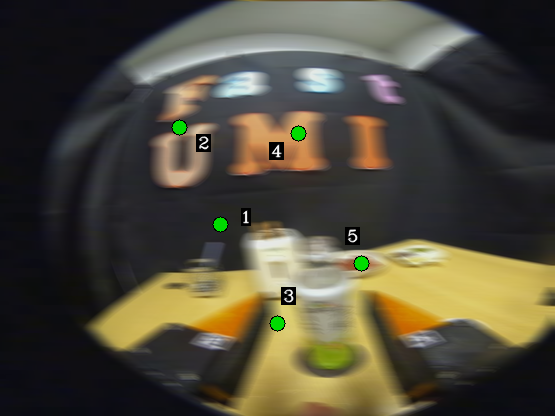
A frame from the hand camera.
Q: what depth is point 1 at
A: I'd estimate 68.3 centimetres.
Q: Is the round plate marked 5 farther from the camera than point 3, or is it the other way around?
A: Probably the round plate marked 5.
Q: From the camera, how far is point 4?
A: Its depth is about 67.5 centimetres.
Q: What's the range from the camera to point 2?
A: Roughly 68.8 centimetres from the viewpoint.
